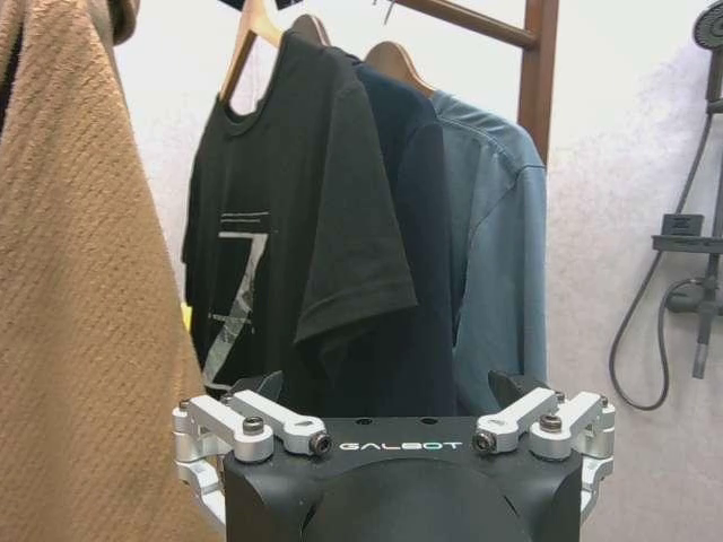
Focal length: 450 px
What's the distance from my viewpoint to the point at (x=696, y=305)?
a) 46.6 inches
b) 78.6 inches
a)

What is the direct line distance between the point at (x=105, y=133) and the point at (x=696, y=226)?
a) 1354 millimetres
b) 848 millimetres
a)

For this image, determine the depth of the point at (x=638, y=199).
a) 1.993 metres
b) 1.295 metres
b)

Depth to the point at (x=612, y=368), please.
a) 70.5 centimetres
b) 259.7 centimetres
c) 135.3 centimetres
c)

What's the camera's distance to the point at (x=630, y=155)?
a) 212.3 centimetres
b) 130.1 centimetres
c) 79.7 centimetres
b)

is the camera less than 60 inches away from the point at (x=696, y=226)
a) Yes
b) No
a)

